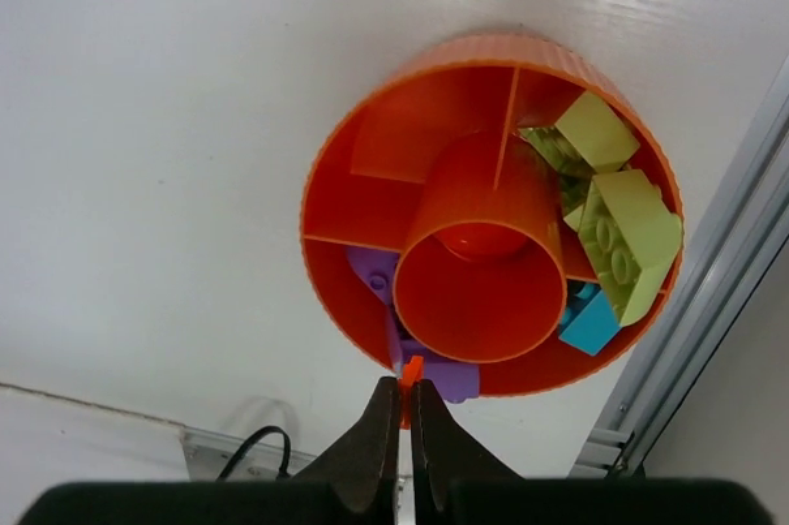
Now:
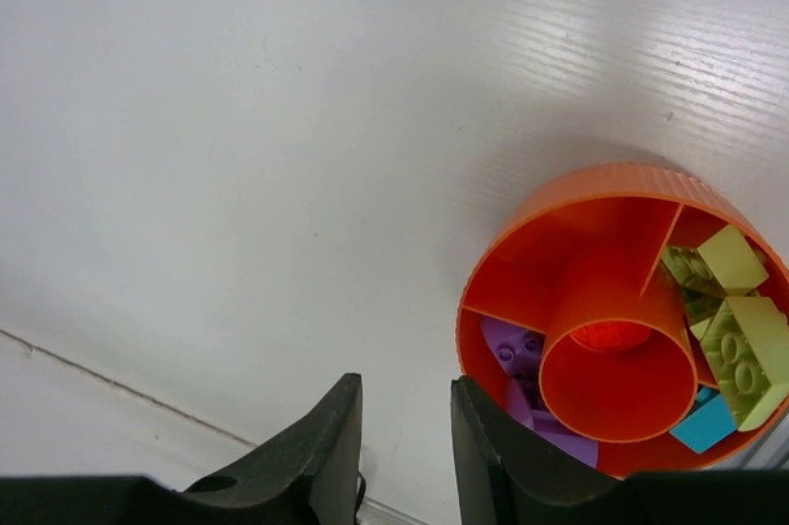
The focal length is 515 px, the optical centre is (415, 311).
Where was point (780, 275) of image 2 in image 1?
[646, 142]
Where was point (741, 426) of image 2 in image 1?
[621, 321]
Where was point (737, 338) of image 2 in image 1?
[608, 222]
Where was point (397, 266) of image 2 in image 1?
[259, 202]
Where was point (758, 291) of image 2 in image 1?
[630, 164]
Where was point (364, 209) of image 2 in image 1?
[205, 141]
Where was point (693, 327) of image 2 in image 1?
[567, 217]
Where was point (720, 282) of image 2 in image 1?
[587, 160]
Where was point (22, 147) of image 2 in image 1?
out of view
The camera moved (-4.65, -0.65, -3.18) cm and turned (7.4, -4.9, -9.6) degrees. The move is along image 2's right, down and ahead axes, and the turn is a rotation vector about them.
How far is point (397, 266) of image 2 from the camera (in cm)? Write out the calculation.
Match in image 1: (259, 202)
Lens distortion: small
Without the rotation = (259, 202) rotated by (-7.4, 4.9, 9.6) degrees = (323, 252)
Disparity in x = 323 - 397 = -74 px
Pixels from centre = 323 - 415 = -92 px
Depth = (focal length * move right - pixels from centre * move ahead) / disparity = (515 * (-4.65) - (-92) * (-3.18)) / (-74) = (-2394.75 - 292.56) / (-74) = -2687.31 / (-74) = 36.3 cm
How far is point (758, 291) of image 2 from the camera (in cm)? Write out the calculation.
Match in image 1: (630, 164)
Lens distortion: small
Without the rotation = (630, 164) rotated by (-7.4, 4.9, 9.6) degrees = (694, 271)
Disparity in x = 694 - 758 = -64 px
Pixels from centre = 694 - 415 = 279 px
Depth = (focal length * move right - pixels from centre * move ahead) / disparity = (515 * (-4.65) - 279 * (-3.18)) / (-64) = (-2394.75 - (-887.22)) / (-64) = -1507.53 / (-64) = 23.6 cm
